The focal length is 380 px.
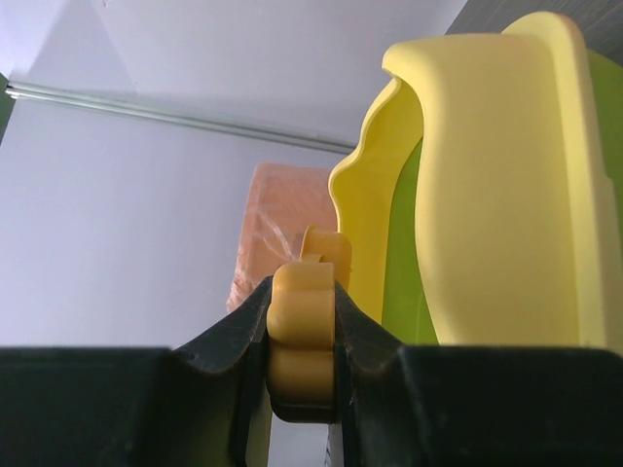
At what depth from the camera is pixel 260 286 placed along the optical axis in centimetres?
12.8

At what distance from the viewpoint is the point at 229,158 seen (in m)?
1.010

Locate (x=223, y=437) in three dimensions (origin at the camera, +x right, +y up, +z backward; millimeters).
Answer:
(-14, -33, -63)

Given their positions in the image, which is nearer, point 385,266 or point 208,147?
point 385,266

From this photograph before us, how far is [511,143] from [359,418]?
0.530 feet

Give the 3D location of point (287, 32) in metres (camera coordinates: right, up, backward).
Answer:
(-0.032, 0.353, -0.653)

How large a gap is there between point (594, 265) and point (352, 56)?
25.10 inches

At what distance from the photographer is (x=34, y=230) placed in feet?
3.026

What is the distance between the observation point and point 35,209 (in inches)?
36.64

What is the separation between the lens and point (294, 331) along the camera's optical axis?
0.101m

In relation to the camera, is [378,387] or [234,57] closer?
[378,387]

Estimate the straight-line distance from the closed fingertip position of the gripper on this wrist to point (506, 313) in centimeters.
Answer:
8.8

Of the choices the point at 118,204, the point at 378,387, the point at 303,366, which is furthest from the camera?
the point at 118,204

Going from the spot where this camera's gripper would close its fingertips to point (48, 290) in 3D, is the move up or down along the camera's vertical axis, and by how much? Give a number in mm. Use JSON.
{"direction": "down", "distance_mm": 108}

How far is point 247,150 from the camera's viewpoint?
3.345 ft

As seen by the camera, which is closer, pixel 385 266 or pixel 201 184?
pixel 385 266

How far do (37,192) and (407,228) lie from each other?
3.083 feet

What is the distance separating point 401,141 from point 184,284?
29.07 inches

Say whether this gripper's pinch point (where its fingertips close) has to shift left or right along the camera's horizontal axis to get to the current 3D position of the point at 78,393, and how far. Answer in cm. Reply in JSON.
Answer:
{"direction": "left", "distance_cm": 1.7}

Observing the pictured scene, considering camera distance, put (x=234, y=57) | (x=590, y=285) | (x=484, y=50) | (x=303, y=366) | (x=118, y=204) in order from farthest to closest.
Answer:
(x=118, y=204) → (x=234, y=57) → (x=484, y=50) → (x=590, y=285) → (x=303, y=366)

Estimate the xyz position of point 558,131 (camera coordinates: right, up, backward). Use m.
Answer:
(0.119, 0.050, -0.179)

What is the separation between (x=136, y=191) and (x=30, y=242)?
0.276 metres

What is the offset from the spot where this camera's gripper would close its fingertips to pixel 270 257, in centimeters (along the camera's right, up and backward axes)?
(-4.1, -0.5, -31.1)

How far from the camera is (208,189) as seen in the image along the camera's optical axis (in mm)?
991

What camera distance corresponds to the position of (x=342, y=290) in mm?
124

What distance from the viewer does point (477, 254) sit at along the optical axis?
0.166 metres

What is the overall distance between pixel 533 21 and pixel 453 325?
178mm
